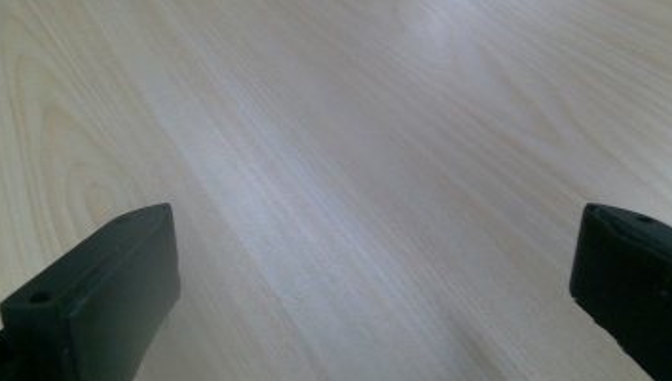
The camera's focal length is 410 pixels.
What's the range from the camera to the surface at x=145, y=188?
16.0cm

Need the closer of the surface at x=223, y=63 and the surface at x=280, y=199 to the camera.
the surface at x=280, y=199

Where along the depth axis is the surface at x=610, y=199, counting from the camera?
16.0cm

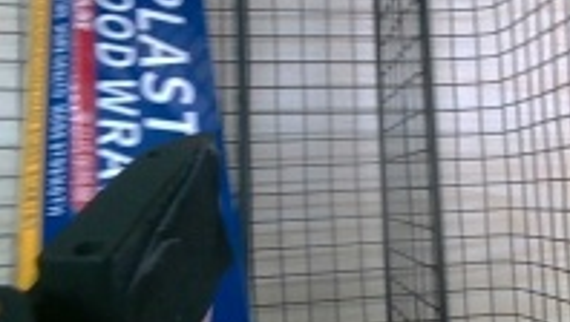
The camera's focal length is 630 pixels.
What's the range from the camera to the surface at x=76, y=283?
6.7cm

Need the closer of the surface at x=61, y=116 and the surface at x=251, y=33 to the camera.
the surface at x=61, y=116

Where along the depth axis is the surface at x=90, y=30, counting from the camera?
20.0cm

